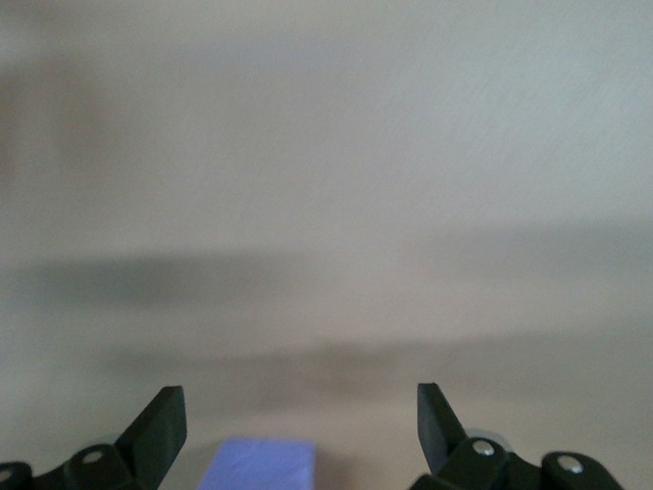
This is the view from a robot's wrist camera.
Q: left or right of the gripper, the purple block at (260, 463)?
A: left
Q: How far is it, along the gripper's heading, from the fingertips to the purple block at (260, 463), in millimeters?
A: 72
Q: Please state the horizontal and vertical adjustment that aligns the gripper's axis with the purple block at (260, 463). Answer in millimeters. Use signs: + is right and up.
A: [-31, -85]
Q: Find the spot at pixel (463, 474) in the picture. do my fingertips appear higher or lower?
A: higher
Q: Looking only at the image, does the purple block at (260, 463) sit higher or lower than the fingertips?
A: lower
